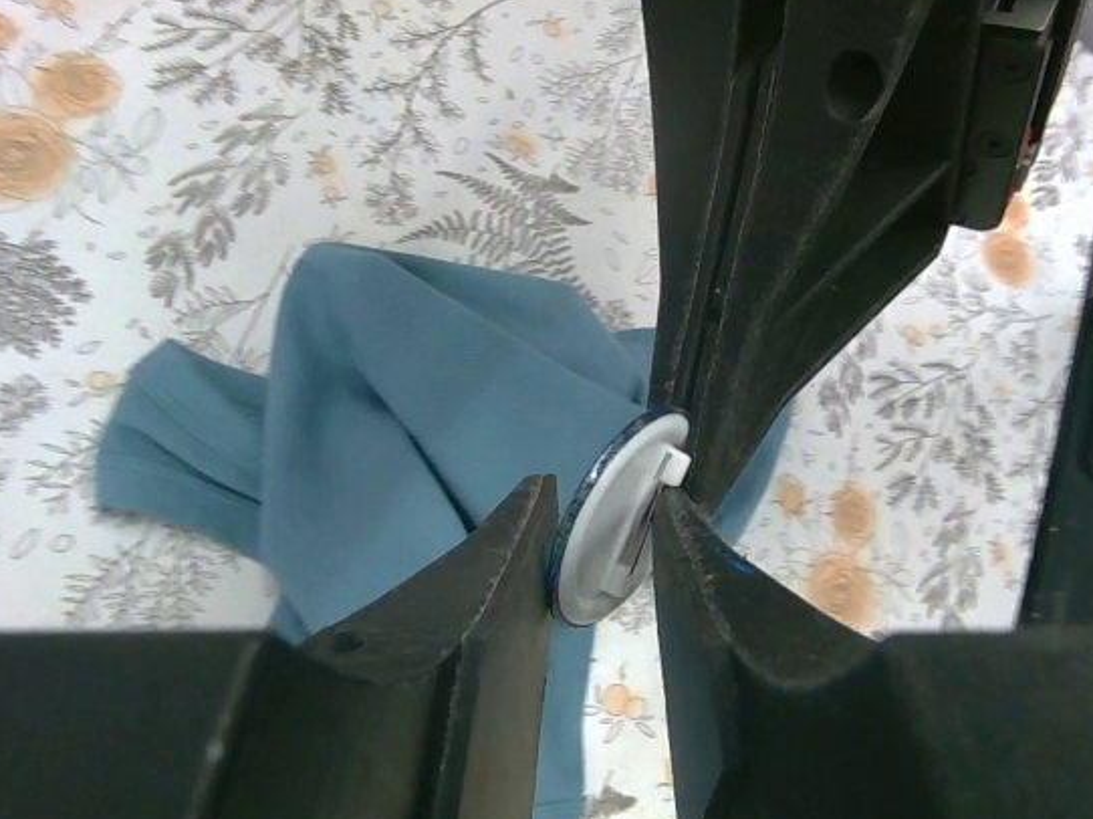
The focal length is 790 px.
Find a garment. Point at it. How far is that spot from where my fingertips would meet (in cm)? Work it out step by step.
Where the fingertips would meet: at (602, 498), depth ~ 14.9 cm
Garment: at (430, 384), depth ~ 29.1 cm
Ahead = object depth - fingertip depth = 29.1 - 14.9 = 14.2 cm
Right of the fingertips ~ -6.4 cm
Down from the fingertips ~ -2.5 cm
Distance = sqrt(ahead**2 + right**2 + down**2) = sqrt(14.2**2 + (-6.4)**2 + (-2.5)**2) = 15.8 cm
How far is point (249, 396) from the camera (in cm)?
30.9
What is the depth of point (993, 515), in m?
0.44
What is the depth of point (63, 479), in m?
0.29
